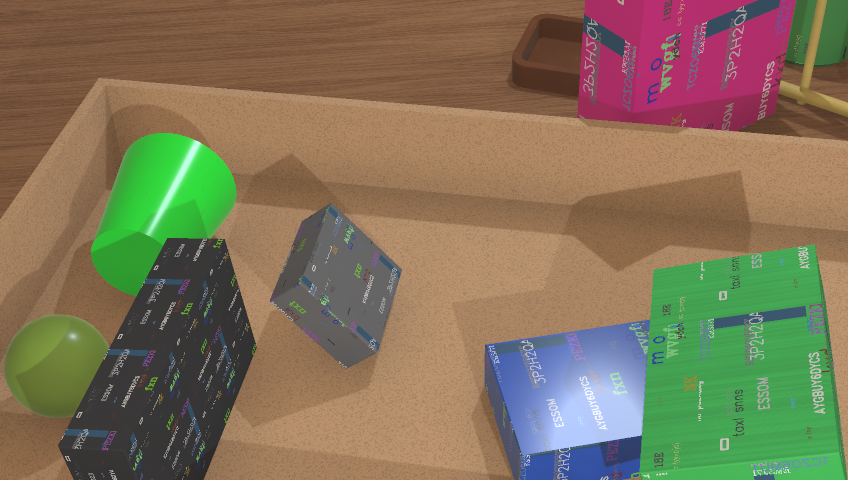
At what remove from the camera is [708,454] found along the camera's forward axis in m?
0.615

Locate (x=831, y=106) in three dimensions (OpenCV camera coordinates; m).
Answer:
(0.330, -0.108, 1.014)

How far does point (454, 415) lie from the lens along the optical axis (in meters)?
0.776

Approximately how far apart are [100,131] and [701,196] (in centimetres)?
44.8

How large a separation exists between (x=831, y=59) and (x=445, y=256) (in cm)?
40.9

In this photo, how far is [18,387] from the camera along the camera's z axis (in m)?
0.748

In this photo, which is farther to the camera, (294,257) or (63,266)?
(63,266)

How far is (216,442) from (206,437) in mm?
16

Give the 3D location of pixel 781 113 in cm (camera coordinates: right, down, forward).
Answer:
(29.2, -10.3, 102.3)

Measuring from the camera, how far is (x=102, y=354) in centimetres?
76.2

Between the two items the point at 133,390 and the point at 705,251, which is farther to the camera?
the point at 705,251

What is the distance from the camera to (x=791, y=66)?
3.534 feet

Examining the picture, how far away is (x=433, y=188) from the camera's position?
0.947m

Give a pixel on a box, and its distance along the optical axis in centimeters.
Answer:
[337,286], 79.2 centimeters

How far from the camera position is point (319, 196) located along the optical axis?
948 mm

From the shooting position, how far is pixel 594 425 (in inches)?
28.29

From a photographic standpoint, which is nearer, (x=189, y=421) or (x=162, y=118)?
(x=189, y=421)

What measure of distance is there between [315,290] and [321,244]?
38 mm
